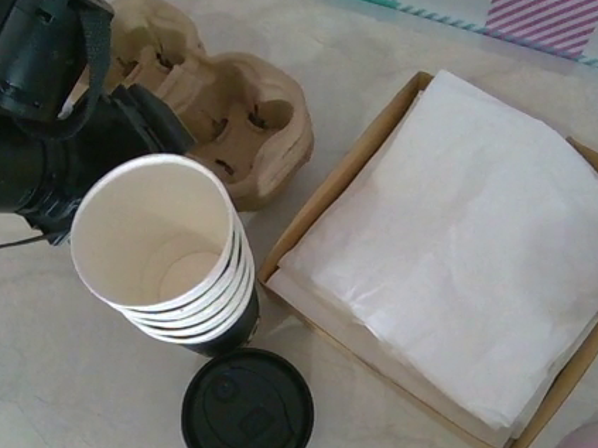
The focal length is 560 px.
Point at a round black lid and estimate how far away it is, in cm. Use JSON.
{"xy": [248, 413], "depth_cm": 36.0}
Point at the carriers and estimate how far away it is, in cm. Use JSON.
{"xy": [225, 91], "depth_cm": 45.2}
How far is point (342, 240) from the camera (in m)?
0.41
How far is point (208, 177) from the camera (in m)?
0.30
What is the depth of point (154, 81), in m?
0.46
